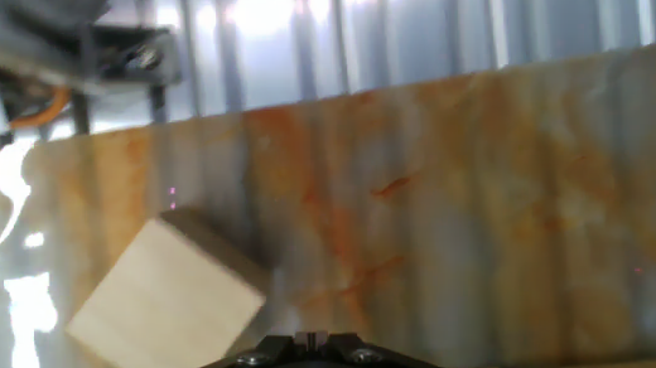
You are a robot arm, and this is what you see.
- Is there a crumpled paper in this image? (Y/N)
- N
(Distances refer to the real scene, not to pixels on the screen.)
- Give me the direct distance from the spot at [80, 237] to the spot at [257, 274].
- 9.8 cm or so.
- Has the cube at [165, 298] got more than 19 cm of space between it and the camera? (Y/N)
- Y
